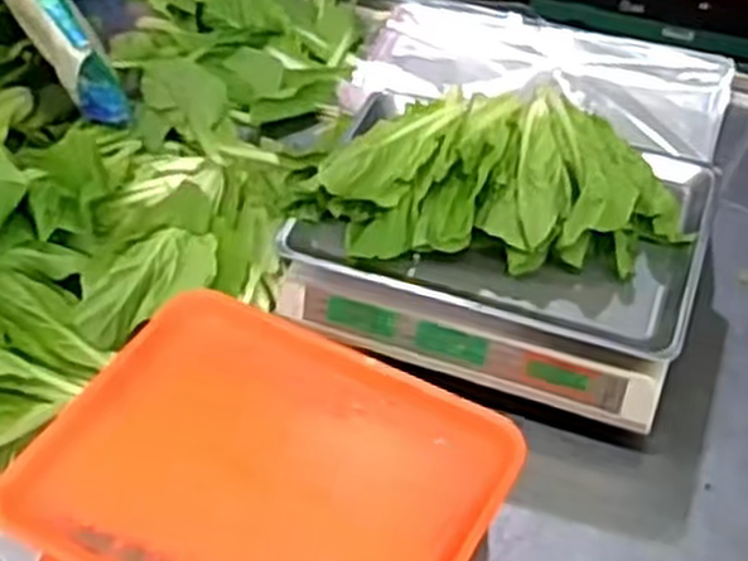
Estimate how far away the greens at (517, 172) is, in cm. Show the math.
Endpoints: (299, 204), (681, 212)
Actual size ≈ 32.4 cm
Apparent size = √((681 - 299)² + (212 - 204)²) = 382 px
Focal length ≈ 1020 px
Distance = focal length · actual size / apparent size = 1020 · 32.4 / 382 = 86.5 cm
